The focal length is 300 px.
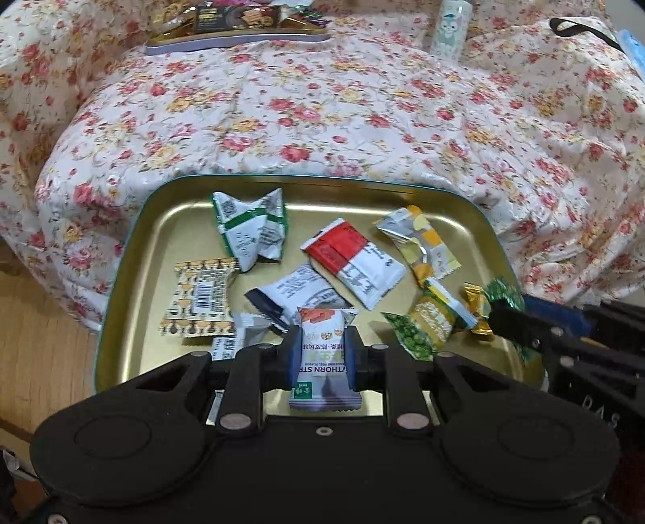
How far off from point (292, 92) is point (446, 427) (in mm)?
360

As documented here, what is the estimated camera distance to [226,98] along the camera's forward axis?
29.6 centimetres

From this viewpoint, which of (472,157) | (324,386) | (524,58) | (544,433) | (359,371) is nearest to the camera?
(544,433)

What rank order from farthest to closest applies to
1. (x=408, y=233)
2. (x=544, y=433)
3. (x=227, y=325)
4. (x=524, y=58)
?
1. (x=524, y=58)
2. (x=408, y=233)
3. (x=227, y=325)
4. (x=544, y=433)

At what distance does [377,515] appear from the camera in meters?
0.036

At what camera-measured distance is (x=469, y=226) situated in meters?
0.279

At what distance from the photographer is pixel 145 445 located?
4.5cm

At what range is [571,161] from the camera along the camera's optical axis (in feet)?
1.034

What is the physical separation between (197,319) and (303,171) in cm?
15.1

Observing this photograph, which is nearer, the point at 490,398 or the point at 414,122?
the point at 490,398

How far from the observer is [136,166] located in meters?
0.228

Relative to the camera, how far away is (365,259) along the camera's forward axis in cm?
23.8

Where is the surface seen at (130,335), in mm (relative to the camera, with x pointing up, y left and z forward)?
(-53, 144, 183)

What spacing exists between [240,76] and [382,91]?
0.615 feet

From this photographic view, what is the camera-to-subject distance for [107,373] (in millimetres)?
154

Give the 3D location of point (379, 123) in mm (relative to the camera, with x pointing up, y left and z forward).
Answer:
(156, -61, 308)

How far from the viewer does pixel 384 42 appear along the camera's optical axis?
461mm

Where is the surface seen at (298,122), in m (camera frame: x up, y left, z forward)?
(0.146, 0.027, 0.288)

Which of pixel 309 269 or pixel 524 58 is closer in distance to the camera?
pixel 309 269

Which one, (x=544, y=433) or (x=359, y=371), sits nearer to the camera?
(x=544, y=433)

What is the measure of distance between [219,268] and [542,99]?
0.562 meters

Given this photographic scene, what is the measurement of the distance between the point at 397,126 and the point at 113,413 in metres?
0.347
